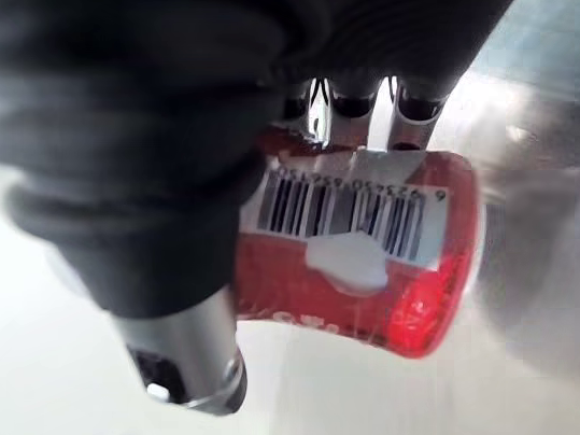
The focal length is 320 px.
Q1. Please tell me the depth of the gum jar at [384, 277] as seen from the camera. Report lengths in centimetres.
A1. 8 cm

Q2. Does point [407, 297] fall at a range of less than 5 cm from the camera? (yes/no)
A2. no

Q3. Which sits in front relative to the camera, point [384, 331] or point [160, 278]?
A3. point [160, 278]

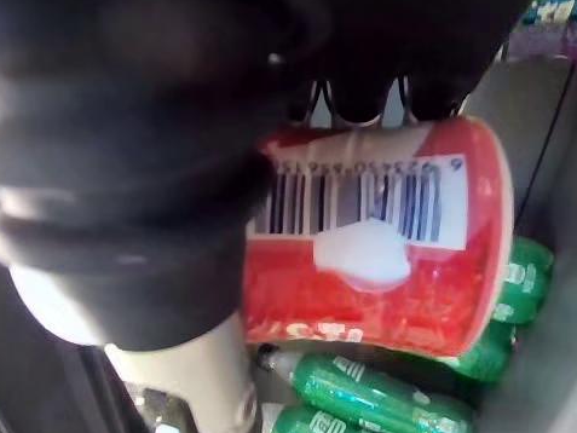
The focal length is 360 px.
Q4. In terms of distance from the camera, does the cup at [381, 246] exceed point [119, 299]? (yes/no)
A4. yes

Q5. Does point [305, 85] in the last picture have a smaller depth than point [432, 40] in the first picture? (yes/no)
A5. no

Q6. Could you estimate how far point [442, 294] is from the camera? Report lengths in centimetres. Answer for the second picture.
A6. 8 cm

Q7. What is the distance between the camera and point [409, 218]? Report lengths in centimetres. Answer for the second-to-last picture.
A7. 8 cm

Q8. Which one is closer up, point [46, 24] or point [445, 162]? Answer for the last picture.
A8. point [46, 24]

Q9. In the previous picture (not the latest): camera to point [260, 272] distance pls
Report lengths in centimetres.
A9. 9 cm

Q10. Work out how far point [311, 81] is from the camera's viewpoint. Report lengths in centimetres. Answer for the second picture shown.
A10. 10 cm

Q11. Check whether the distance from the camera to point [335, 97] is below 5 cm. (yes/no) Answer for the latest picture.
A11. no

